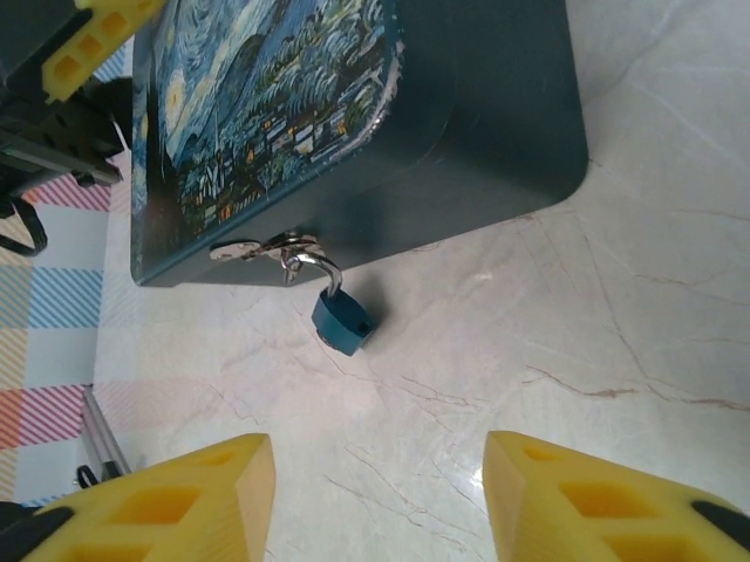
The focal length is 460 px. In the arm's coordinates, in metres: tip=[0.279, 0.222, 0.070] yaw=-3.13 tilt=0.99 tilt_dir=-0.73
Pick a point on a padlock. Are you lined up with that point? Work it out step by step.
Padlock: at (342, 322)
Where the gripper would land if it went straight down: (536, 421)
Offset right in the image ≈ -0.067 m
Offset up in the image ≈ 0.032 m
Image right, in the arm's axes = (cos(yaw), sin(yaw)) = (cos(-3.13), sin(-3.13)) = (-1.000, -0.012)
Image up, in the arm's axes = (-sin(yaw), cos(yaw)) = (0.012, -1.000)
Move = offset right · image right + offset up · image up = -0.067 · (-1.000, -0.012) + 0.032 · (0.012, -1.000) = (0.067, -0.031) m
Target = tip + move = (0.279, 0.222) + (0.067, -0.031) = (0.346, 0.191) m
Length of the move = √(0.067² + (-0.031)²) = 0.074 m
Lined up (within 0.02 m)? 0.074 ≥ 0.02, so no
